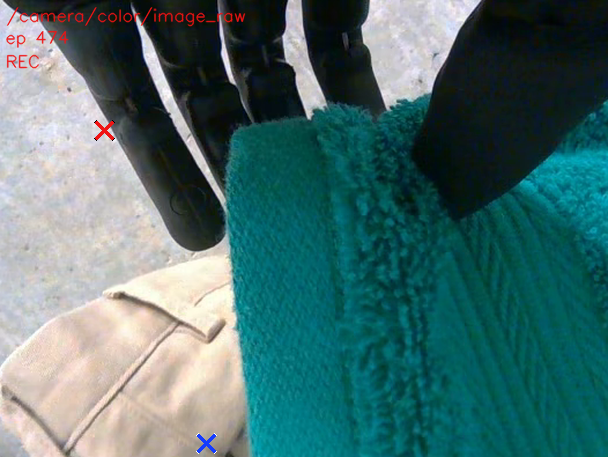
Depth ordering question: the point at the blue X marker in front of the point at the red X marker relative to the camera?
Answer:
yes
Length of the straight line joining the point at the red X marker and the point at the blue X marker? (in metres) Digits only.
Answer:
0.434
